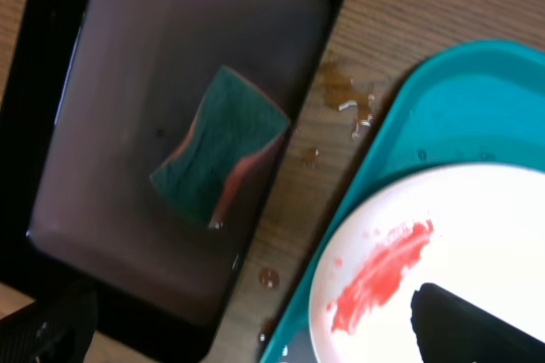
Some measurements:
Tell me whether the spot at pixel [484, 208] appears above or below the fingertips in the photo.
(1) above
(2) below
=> 1
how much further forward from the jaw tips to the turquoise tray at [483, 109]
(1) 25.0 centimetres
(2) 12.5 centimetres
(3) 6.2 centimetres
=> 2
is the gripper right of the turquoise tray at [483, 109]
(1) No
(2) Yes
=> 1
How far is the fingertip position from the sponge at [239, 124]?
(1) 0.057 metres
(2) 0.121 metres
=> 2
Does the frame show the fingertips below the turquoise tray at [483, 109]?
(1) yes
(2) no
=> 1
